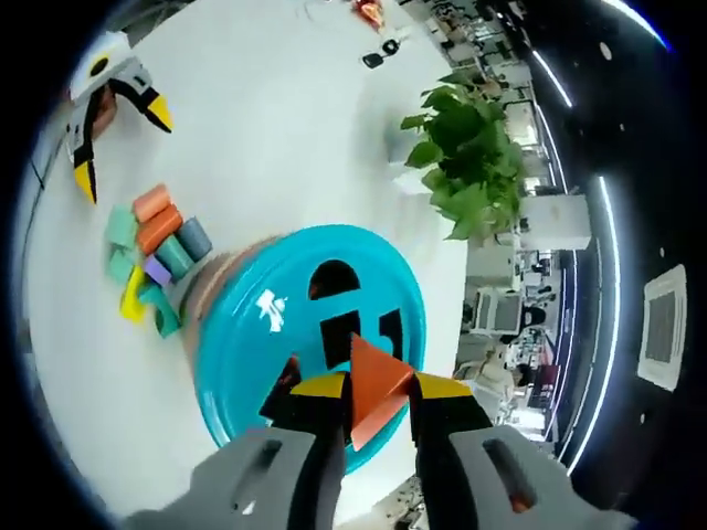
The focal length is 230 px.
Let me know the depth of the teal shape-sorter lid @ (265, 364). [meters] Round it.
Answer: approximately 0.10 m
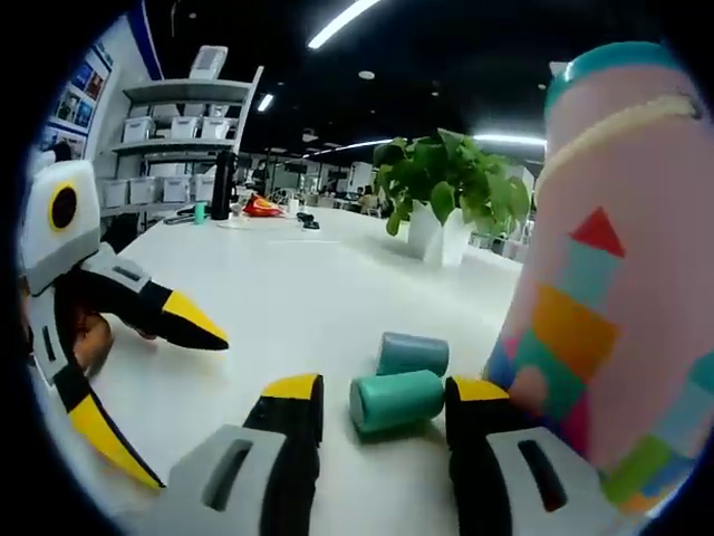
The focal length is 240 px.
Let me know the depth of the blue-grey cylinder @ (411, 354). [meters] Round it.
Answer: approximately 0.14 m
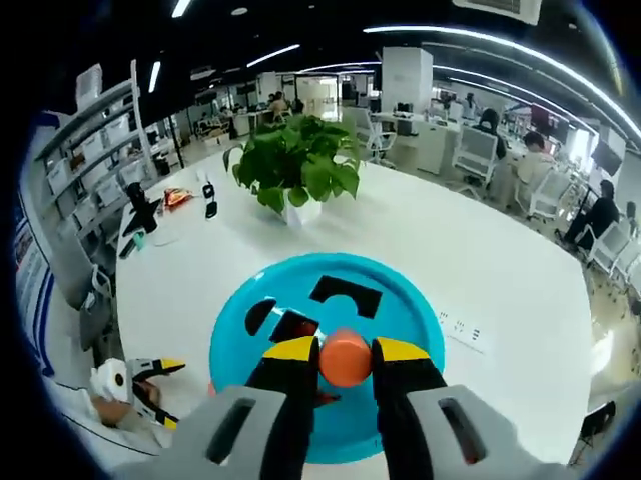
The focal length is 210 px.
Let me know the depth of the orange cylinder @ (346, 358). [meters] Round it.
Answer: approximately 0.10 m
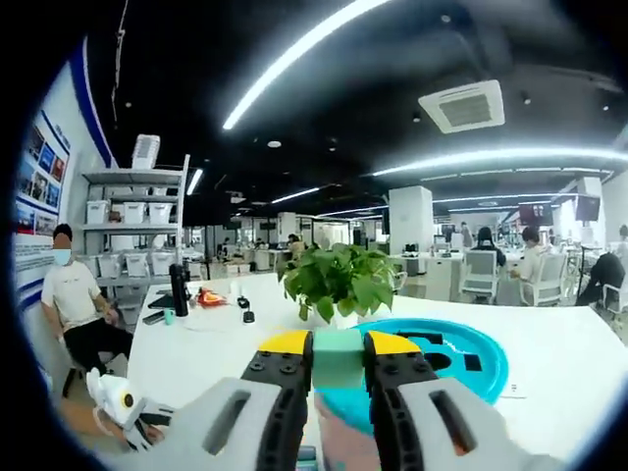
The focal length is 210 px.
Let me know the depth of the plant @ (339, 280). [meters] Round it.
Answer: approximately 0.56 m
